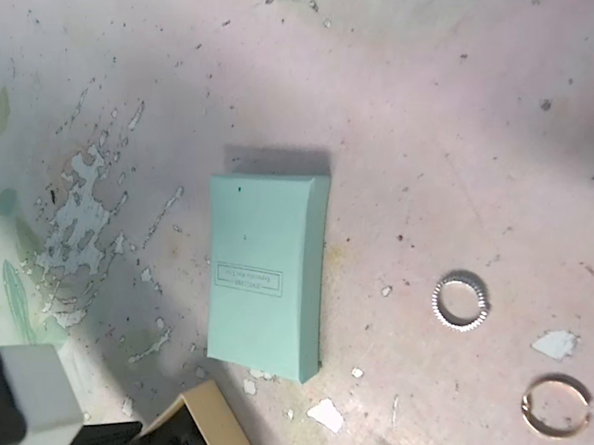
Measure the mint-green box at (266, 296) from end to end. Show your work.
True size ≈ 7.8 cm
Opposite edges: (264, 371), (270, 175)
Apparent size = √((270 - 264)² + (371 - 175)²) = 196 px
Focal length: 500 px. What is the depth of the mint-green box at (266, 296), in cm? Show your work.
Distance = focal length × true size / apparent size = 500 × 7.8 / 196 = 19.9 cm
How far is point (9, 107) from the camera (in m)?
0.315
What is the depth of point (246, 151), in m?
0.226
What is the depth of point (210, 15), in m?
0.226
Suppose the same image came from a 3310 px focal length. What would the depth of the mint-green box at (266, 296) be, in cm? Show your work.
Distance = focal length × true size / apparent size = 3310 × 7.8 / 196 = 131.7 cm
